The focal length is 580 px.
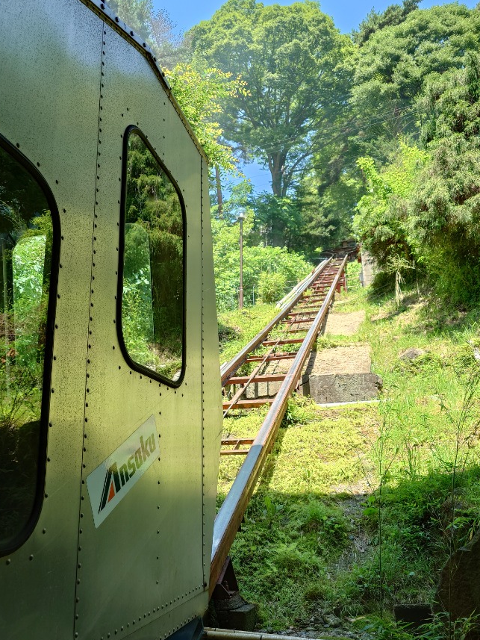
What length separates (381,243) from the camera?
16481 millimetres

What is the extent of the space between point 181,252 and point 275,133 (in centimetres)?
5365

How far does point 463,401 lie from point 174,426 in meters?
5.55

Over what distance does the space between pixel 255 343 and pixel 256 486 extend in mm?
5369

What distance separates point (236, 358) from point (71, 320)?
819 centimetres

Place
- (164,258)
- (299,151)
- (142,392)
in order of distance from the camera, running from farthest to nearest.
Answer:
1. (299,151)
2. (164,258)
3. (142,392)

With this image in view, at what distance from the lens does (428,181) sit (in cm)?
1151

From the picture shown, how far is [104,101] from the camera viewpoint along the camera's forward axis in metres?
2.29

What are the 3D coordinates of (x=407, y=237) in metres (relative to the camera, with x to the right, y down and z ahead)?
(4.24, -2.08, 14.72)

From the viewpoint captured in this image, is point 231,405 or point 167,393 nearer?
point 167,393

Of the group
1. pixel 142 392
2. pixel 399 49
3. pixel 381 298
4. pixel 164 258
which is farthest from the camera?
pixel 399 49

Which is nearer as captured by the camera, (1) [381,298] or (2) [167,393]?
(2) [167,393]

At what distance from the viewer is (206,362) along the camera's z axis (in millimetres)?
3530

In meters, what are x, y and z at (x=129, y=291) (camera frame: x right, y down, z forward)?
(-0.46, -0.12, 2.42)

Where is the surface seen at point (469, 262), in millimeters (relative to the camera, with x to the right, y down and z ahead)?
(4616, -1151, 11602)

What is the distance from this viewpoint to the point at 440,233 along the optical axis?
37.4 feet

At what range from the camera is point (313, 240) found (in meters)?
46.0

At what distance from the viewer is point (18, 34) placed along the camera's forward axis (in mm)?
1742

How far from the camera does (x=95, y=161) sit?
2.17m

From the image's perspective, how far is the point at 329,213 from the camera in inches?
1845

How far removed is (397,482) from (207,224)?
3595mm

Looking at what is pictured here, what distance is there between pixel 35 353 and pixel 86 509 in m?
0.53

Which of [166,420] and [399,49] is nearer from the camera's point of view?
[166,420]
